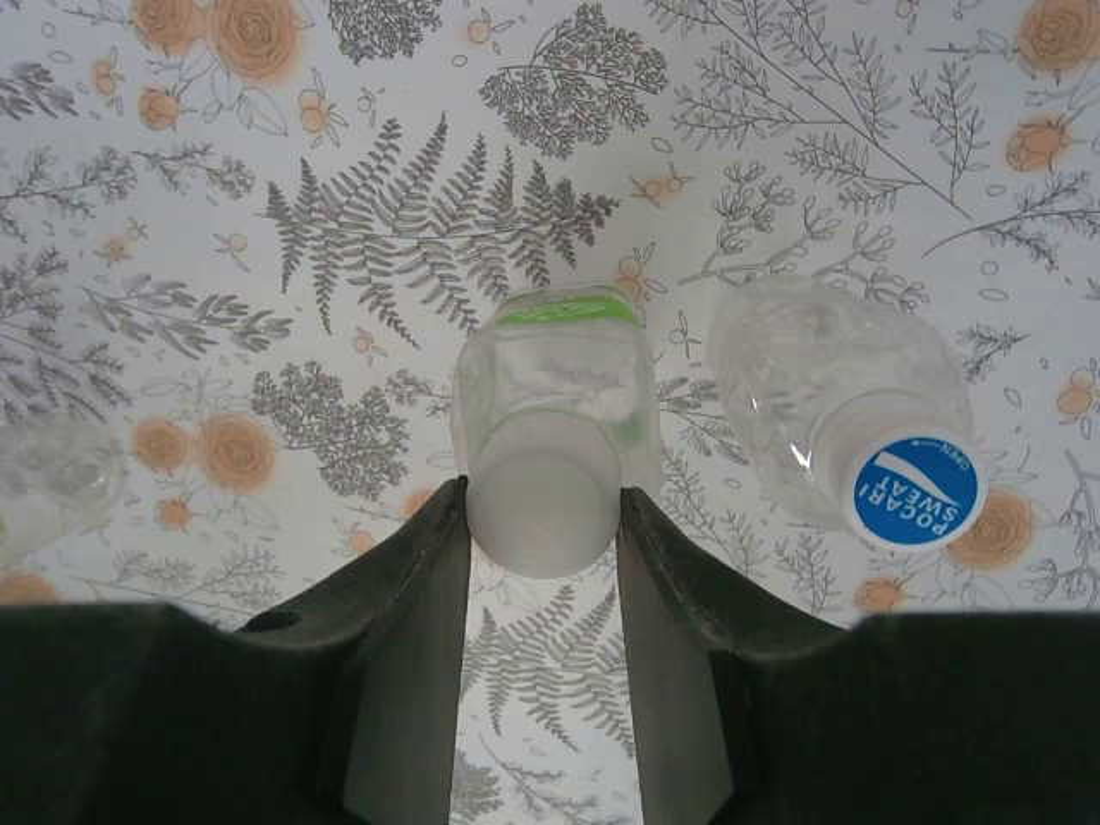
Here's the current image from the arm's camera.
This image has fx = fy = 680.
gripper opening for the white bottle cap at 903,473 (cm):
3
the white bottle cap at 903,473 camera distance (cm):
14
